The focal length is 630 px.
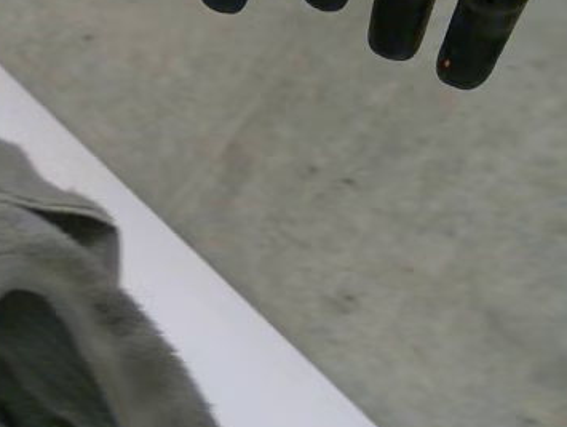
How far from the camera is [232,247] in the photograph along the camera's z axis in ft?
2.251

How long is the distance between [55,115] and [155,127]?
136 millimetres

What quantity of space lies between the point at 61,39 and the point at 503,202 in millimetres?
523

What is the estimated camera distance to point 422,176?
63.3 cm

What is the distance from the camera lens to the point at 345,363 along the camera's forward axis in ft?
2.160

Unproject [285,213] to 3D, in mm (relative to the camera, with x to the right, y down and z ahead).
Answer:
(0, 0, 670)

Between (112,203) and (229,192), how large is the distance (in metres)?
0.126

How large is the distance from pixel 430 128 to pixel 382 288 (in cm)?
16.3

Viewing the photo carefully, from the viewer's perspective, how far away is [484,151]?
618mm

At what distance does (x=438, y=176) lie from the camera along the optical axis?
629 millimetres

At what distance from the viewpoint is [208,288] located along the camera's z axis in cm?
64.5

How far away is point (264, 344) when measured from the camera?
63.0 centimetres

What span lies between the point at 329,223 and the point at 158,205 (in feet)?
0.638

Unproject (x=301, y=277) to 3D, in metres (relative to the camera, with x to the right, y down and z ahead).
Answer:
(0.017, 0.067, 0.668)

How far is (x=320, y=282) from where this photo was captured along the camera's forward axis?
663 mm

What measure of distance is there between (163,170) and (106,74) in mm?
135

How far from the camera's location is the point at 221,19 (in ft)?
2.232

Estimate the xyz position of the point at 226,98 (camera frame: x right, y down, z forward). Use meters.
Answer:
(-0.063, -0.124, 0.682)
